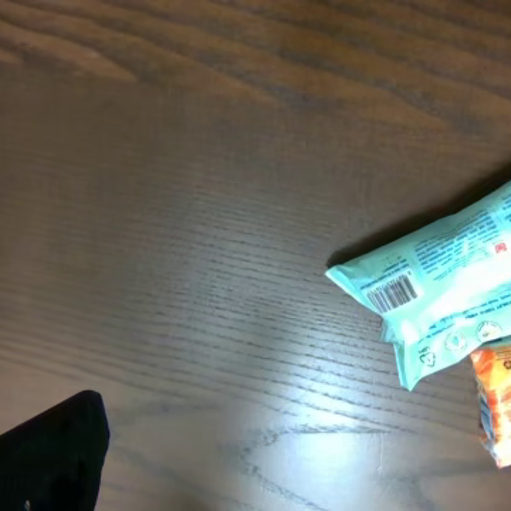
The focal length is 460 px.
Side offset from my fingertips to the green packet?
9.1cm right.
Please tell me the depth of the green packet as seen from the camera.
~22.9cm.
